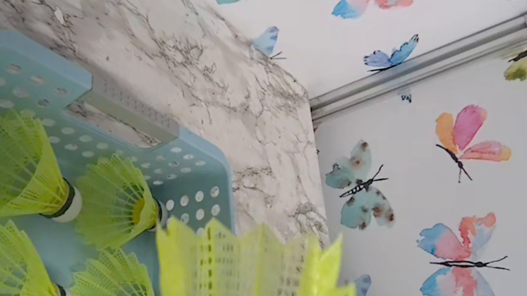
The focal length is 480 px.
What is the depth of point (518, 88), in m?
0.72
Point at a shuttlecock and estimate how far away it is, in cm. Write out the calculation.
Pixel: (20, 184)
Edge pixels: (26, 214), (30, 115)
Size in pixels = sqrt((30 - 26)**2 + (214 - 115)**2) = 99 px
Actual size ~ 5.5 cm
Depth = focal length * actual size / size in pixels = 480 * 5.5 / 99 = 26.7 cm
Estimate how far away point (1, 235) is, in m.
0.26
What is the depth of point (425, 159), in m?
0.77
